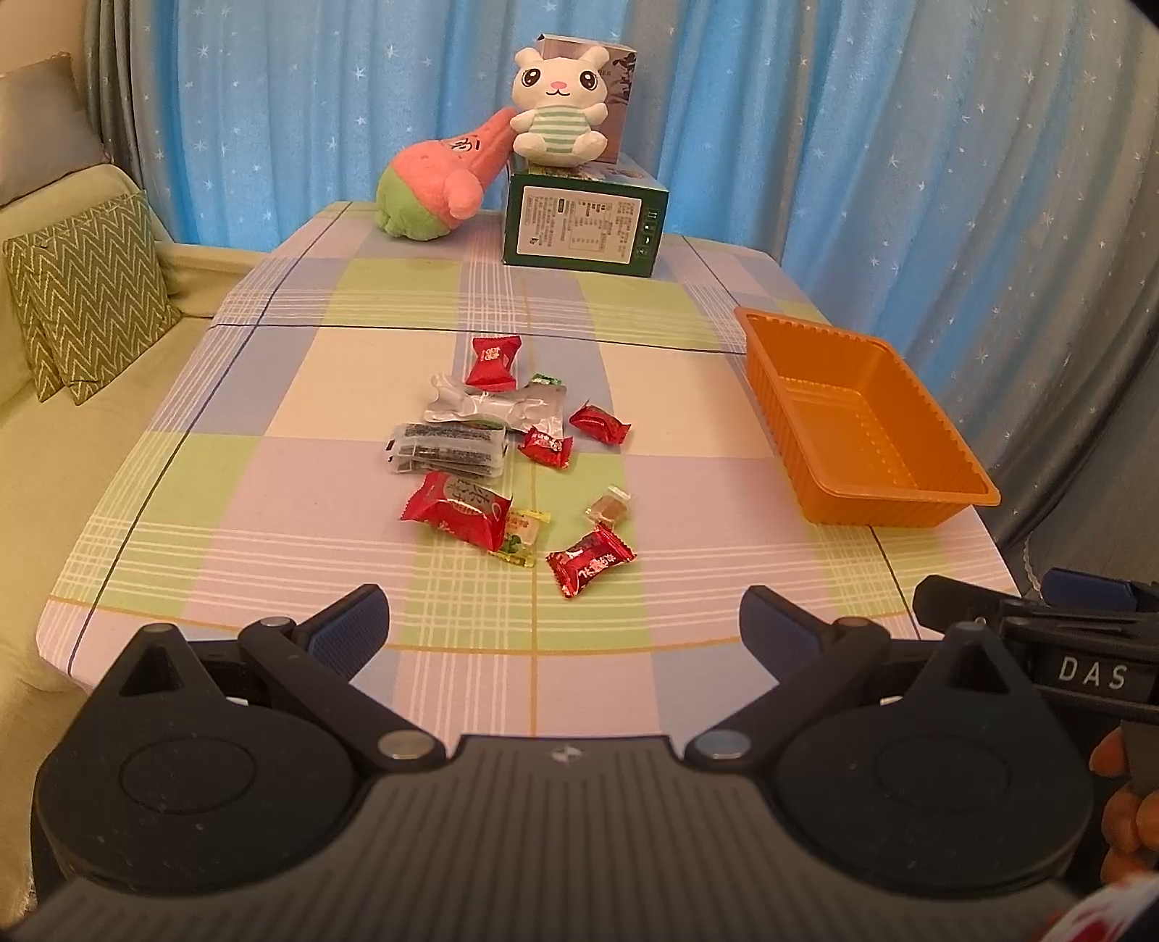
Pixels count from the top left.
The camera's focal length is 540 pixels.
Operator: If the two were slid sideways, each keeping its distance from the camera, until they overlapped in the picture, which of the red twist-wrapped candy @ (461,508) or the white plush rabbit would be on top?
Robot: the red twist-wrapped candy
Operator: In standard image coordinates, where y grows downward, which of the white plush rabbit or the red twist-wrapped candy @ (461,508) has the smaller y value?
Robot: the white plush rabbit
